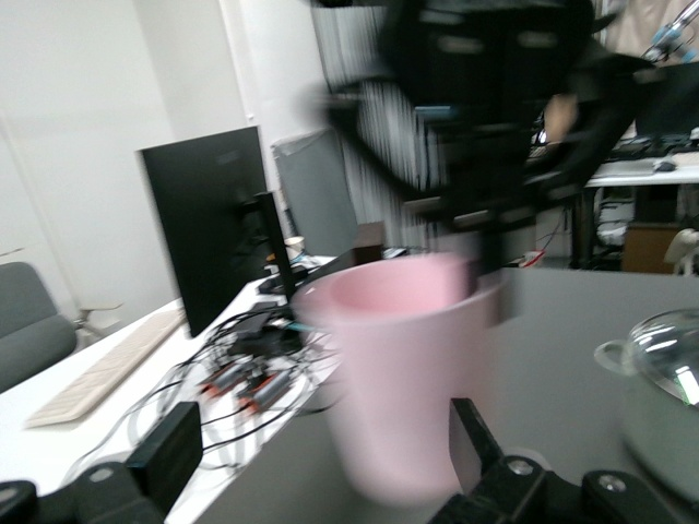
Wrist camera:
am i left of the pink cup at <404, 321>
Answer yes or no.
Yes.
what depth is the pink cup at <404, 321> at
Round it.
Roughly 7 inches.
